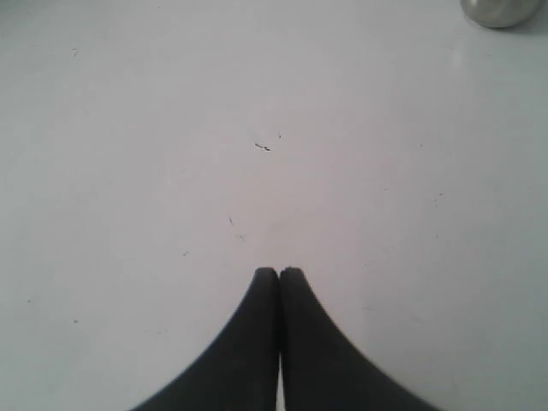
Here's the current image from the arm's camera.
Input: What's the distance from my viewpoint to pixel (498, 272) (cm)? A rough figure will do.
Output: 23
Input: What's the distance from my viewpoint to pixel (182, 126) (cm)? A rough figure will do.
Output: 34
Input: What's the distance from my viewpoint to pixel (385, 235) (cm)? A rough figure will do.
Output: 25
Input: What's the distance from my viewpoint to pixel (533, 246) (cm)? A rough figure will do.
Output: 24
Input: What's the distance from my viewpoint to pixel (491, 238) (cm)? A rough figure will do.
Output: 24
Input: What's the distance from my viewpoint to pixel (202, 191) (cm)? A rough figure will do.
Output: 29
